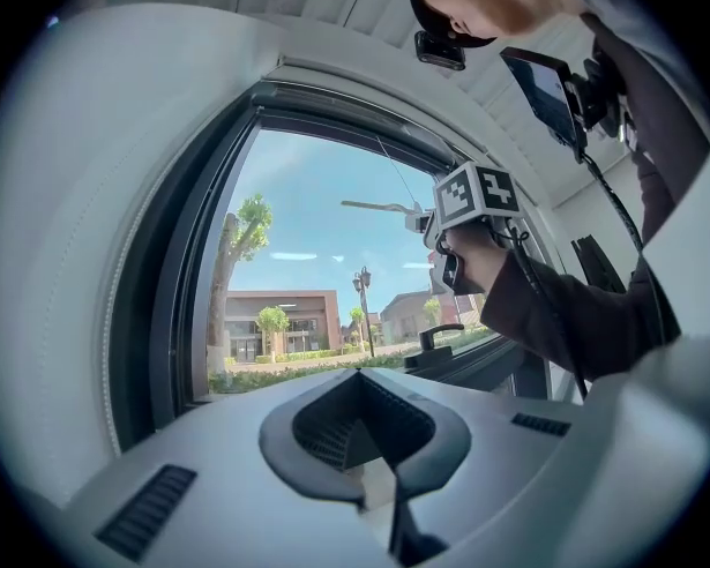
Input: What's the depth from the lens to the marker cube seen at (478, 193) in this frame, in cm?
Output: about 14.8cm
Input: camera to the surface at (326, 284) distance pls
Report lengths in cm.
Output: about 32.9cm
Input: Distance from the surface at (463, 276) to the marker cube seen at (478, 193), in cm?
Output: about 11.3cm
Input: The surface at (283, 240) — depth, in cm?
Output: about 32.7cm
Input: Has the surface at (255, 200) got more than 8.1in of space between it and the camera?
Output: yes
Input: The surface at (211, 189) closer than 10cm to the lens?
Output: no
